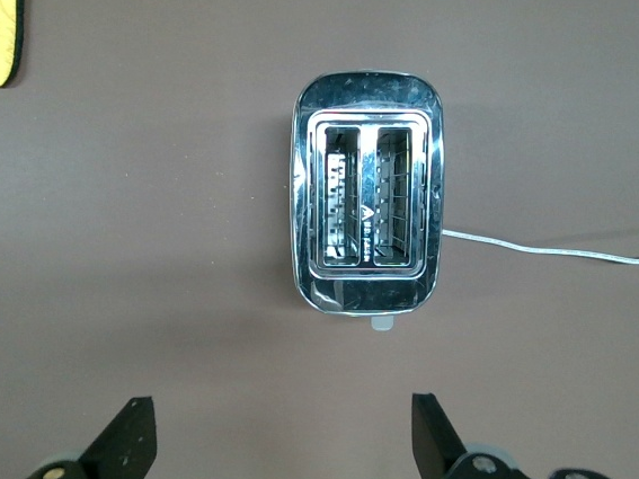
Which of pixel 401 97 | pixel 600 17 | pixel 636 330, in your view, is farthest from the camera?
pixel 636 330

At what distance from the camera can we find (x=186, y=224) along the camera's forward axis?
623mm

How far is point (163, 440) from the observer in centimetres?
65.4

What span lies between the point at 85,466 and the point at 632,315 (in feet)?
2.425

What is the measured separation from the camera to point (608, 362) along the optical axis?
64.4 cm

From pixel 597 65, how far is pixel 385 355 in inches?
19.71

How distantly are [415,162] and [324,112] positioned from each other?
0.341ft

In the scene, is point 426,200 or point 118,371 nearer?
point 426,200

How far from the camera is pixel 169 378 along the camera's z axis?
0.645m

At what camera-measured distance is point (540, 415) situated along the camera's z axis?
65.2 centimetres

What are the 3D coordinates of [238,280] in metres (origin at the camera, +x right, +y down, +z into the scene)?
(-0.118, 0.059, 0.631)

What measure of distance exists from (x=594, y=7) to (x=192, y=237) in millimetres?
638

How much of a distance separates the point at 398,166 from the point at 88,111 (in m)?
0.446

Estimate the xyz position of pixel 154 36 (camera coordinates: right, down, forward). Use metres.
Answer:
(-0.227, -0.280, 0.598)

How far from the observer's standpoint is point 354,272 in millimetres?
447

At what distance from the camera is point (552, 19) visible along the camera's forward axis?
59.6 centimetres

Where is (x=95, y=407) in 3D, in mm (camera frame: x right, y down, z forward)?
(-341, 255, 649)

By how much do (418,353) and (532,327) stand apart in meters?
0.170

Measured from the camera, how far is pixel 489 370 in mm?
645

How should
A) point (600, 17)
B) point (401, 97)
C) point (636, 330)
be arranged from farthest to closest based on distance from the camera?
point (636, 330) → point (600, 17) → point (401, 97)

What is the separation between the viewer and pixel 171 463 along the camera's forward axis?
65.8cm

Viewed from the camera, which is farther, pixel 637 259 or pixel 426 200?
pixel 637 259
